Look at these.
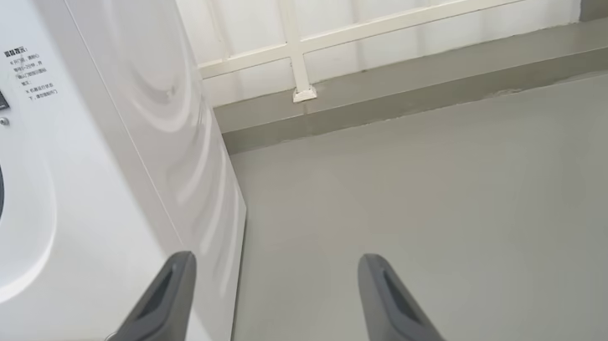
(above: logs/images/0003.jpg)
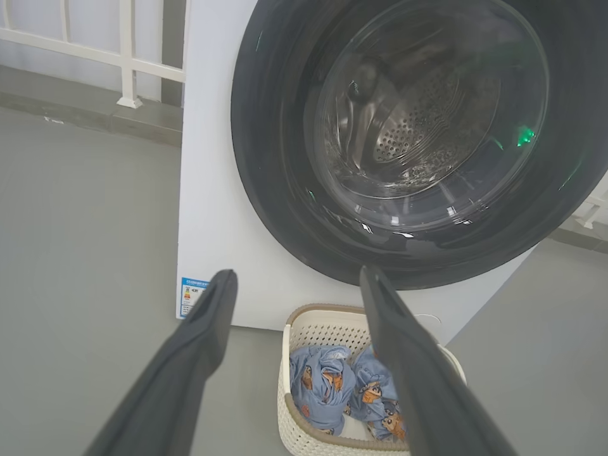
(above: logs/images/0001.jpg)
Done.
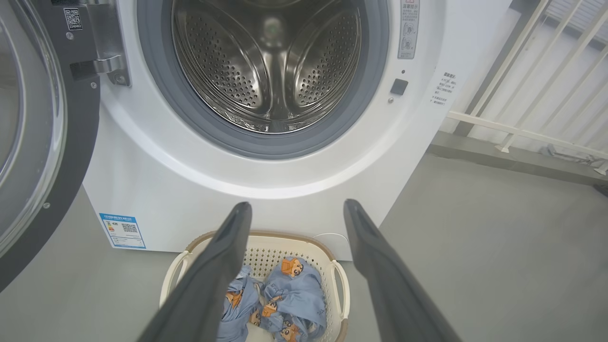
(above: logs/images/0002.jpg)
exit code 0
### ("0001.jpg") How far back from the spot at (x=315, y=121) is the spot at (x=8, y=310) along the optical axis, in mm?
137

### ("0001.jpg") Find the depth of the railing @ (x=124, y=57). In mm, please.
896

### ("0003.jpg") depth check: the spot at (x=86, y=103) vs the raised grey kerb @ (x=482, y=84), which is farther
raised grey kerb @ (x=482, y=84)

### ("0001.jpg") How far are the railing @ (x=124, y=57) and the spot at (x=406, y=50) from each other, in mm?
897

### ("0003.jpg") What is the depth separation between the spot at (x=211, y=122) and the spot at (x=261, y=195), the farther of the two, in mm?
215

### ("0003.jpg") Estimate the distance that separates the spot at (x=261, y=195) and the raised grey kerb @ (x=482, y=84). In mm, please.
633

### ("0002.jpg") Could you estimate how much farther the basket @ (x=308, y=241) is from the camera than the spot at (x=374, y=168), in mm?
68

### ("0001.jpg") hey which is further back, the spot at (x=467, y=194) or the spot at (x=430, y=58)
spot at (x=467, y=194)

